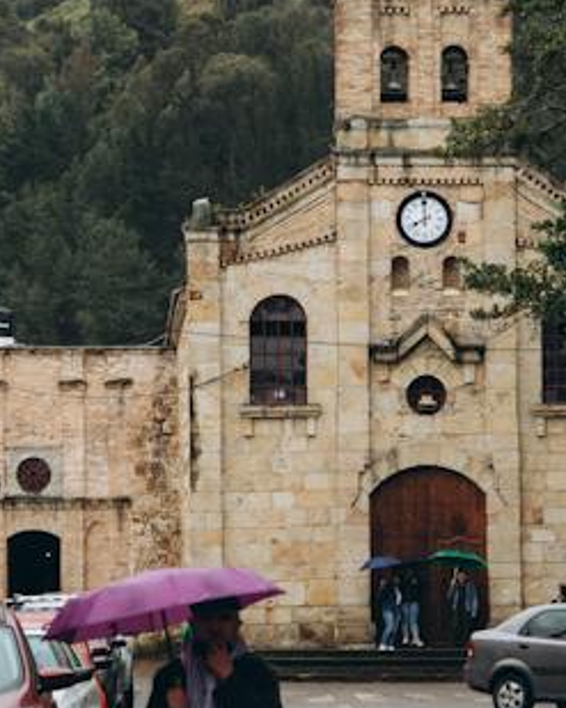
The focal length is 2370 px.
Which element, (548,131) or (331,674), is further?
(331,674)

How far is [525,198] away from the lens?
179ft

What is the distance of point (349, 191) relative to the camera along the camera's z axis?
178 ft

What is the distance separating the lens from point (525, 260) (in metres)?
53.9

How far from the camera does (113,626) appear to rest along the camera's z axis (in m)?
10.0

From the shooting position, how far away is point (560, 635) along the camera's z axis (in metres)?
32.5

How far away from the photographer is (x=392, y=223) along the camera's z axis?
5457cm

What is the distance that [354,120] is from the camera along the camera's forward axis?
2127 inches

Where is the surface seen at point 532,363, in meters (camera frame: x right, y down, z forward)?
(5.76, 0.21, 54.55)

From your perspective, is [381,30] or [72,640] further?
[381,30]

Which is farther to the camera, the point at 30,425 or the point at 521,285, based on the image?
the point at 30,425

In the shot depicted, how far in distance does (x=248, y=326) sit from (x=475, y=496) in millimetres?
6494

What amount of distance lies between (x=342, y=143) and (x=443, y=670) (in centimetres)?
1250

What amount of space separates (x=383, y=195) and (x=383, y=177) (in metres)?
0.43

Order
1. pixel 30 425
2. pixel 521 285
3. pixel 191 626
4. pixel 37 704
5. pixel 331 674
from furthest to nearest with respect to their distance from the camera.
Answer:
pixel 30 425 → pixel 331 674 → pixel 521 285 → pixel 37 704 → pixel 191 626

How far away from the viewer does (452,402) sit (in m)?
54.0

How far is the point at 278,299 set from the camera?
5475cm

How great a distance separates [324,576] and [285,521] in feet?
5.05

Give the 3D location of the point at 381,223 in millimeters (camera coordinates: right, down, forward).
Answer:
(2263, -2999, 54453)

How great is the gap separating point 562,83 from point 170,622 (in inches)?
1078

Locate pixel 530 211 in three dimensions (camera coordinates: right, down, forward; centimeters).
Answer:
(571, -328, 5461)

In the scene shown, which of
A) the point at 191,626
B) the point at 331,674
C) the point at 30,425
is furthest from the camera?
the point at 30,425

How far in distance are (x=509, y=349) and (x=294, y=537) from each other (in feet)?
21.5
